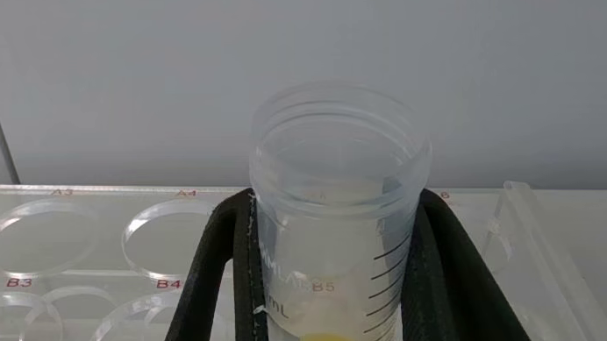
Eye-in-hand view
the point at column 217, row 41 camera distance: 0.26 m
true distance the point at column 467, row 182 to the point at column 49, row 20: 0.22 m
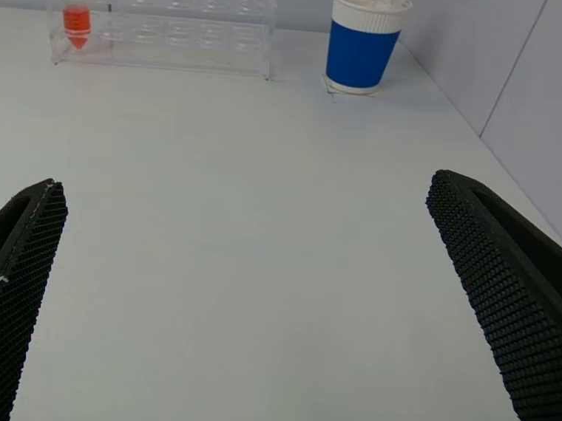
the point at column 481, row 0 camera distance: 0.50 m
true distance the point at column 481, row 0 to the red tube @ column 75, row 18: 0.41 m
